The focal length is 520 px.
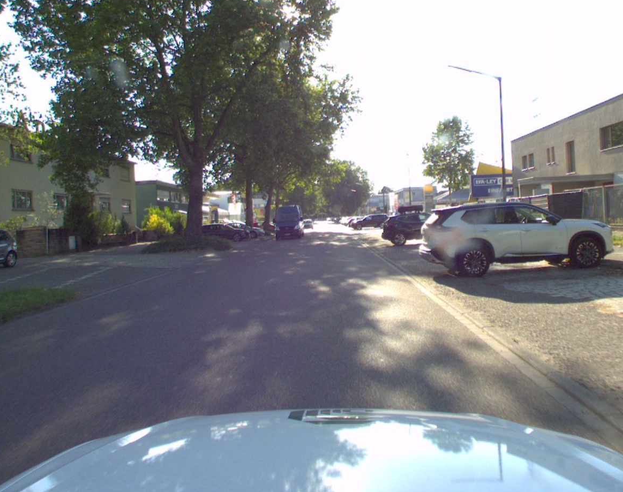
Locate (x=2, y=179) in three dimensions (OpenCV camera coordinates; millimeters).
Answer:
(-19052, -4130, 32376)

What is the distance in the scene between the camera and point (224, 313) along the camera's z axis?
25.7 feet

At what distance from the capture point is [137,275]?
600 inches

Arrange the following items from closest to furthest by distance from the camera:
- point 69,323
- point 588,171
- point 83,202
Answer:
point 69,323 → point 83,202 → point 588,171

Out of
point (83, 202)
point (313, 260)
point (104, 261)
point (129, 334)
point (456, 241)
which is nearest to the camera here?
point (129, 334)

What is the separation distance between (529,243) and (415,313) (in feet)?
19.1

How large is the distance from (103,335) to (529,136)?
1759 inches

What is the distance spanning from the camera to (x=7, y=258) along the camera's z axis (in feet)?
69.6

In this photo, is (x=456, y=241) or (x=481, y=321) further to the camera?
(x=456, y=241)

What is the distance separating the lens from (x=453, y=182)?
227 ft

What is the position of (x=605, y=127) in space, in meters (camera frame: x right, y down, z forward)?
(18.70, -7.49, 32.15)

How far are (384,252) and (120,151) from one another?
536 inches

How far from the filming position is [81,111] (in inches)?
985

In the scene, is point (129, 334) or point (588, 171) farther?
point (588, 171)

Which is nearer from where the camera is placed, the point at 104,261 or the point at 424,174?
the point at 104,261

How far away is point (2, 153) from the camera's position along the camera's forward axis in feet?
106

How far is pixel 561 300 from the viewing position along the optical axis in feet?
26.4

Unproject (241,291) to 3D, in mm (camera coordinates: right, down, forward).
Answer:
(-1330, 851, 10113)

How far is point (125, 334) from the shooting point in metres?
6.61

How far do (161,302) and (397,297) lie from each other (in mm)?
4151

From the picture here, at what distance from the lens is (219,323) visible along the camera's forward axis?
703 cm

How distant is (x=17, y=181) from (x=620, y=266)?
34.6 metres

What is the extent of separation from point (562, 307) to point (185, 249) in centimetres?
2357
